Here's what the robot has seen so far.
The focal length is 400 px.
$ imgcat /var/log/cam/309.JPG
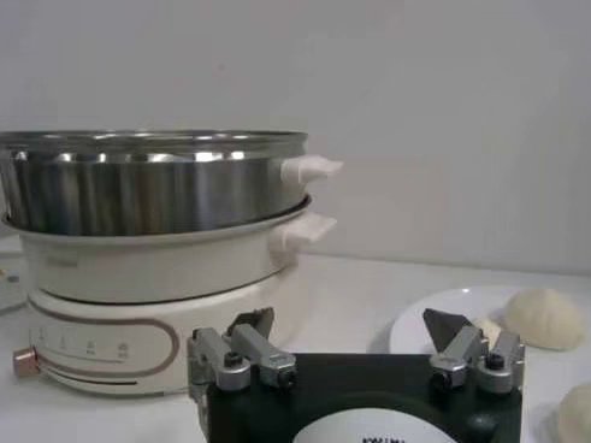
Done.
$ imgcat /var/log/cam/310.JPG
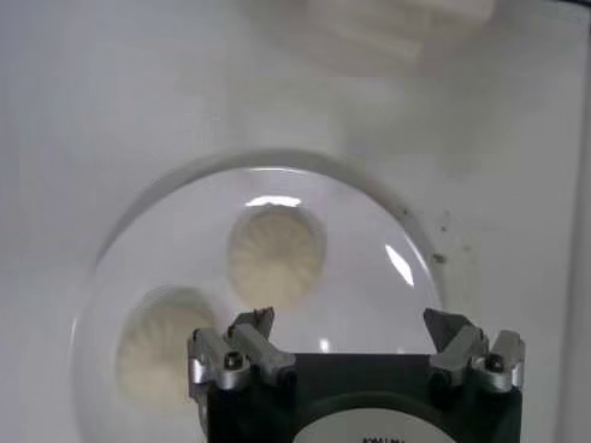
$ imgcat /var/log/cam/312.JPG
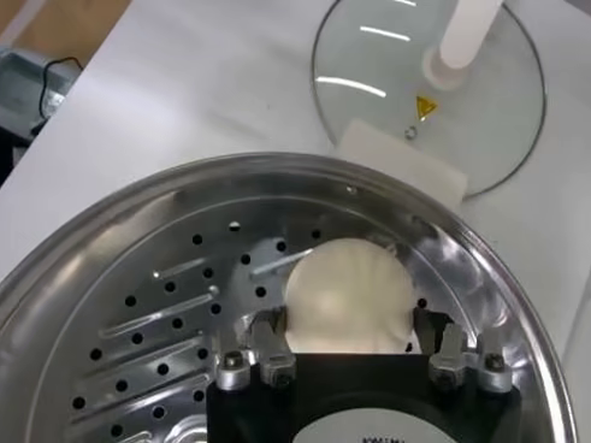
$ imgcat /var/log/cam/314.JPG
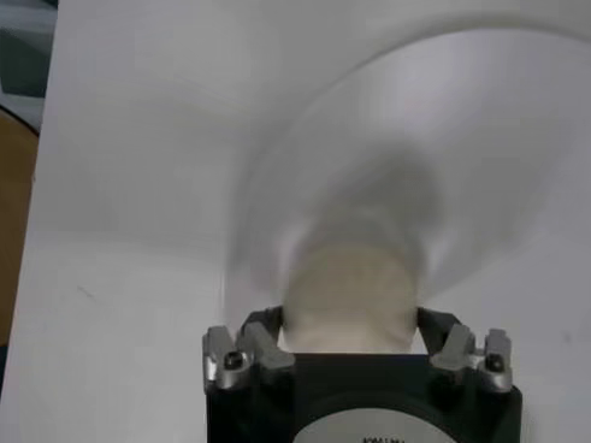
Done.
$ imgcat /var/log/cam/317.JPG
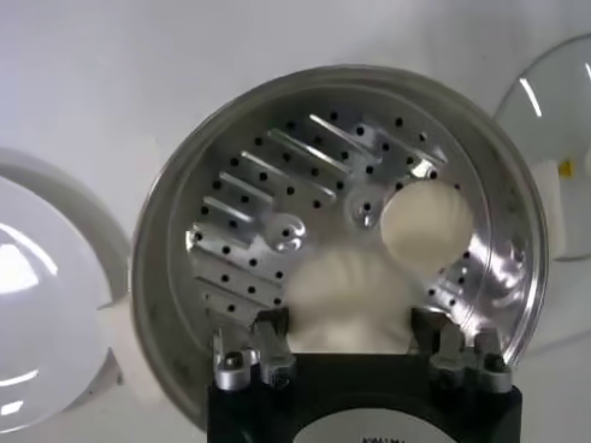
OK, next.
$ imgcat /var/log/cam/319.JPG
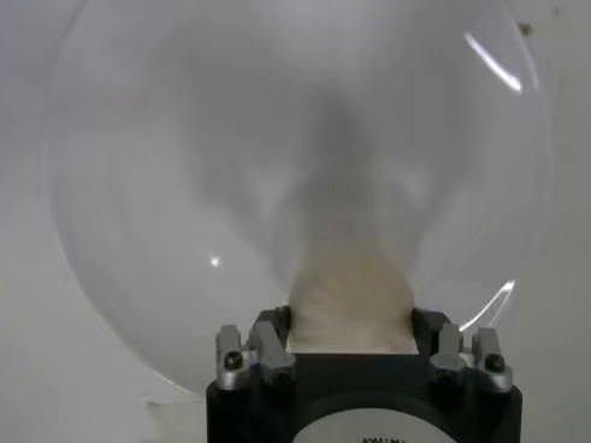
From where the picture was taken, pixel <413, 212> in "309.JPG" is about 64.5 centimeters away.
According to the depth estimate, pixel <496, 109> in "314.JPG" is 22.3 centimeters from the camera.
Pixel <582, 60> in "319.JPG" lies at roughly 26.9 centimeters from the camera.
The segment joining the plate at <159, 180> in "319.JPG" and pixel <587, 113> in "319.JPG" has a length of 30.9 centimeters.
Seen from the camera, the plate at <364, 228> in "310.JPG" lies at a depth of 35.3 centimeters.
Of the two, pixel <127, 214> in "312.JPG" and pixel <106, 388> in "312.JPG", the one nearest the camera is pixel <127, 214> in "312.JPG".
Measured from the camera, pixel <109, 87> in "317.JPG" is 43.2 centimeters away.
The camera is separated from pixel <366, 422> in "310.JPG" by 12.2 centimeters.
